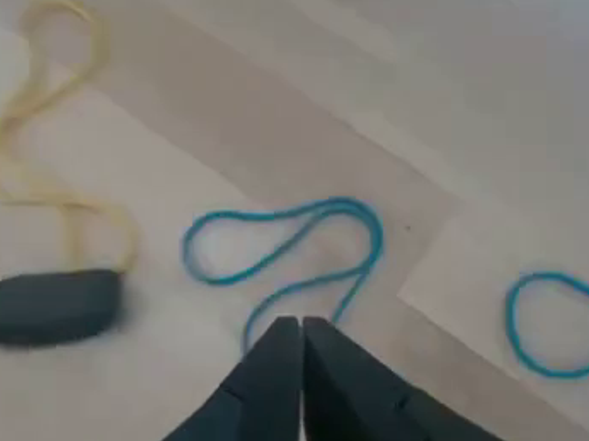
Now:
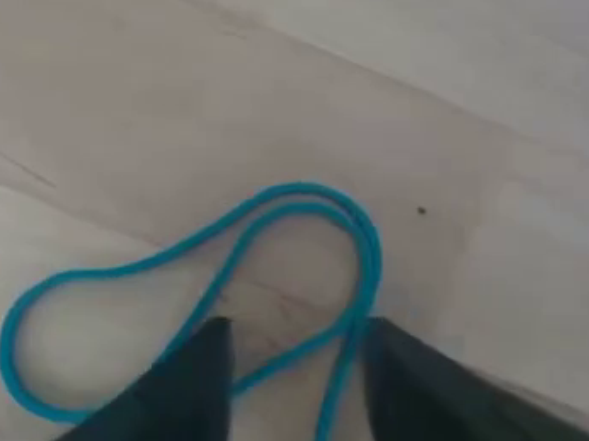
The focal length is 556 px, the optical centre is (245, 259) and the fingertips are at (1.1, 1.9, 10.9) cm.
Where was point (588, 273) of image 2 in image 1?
[488, 280]
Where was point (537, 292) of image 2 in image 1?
[460, 282]
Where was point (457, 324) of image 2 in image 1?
[415, 286]
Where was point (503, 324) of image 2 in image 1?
[440, 293]
